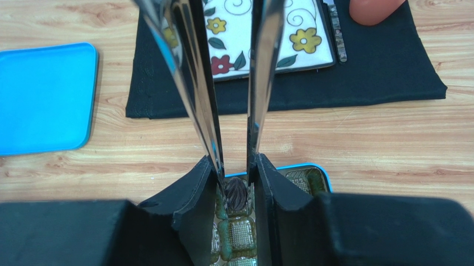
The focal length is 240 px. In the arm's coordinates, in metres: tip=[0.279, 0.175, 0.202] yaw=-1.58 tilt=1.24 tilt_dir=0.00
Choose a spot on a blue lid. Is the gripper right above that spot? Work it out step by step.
Blue lid: at (48, 74)
Spot straight below the gripper: (241, 192)
Gap right in the picture ≈ -0.317 m
Gap up in the picture ≈ 0.193 m
Picture right, in the arm's axes = (cos(yaw), sin(yaw)) = (cos(-1.58), sin(-1.58)) = (-0.009, -1.000)
Picture up, in the arm's axes = (-sin(yaw), cos(yaw)) = (1.000, -0.009)
Move = gap right · picture right + gap up · picture up = -0.317 · (-0.009, -1.000) + 0.193 · (1.000, -0.009) = (0.196, 0.315) m
Target = tip + move = (0.279, 0.175) + (0.196, 0.315) = (0.475, 0.490) m
Length of the move = √(0.196² + 0.315²) = 0.371 m
Lined up (within 0.02 m)? 0.371 ≥ 0.02, so no
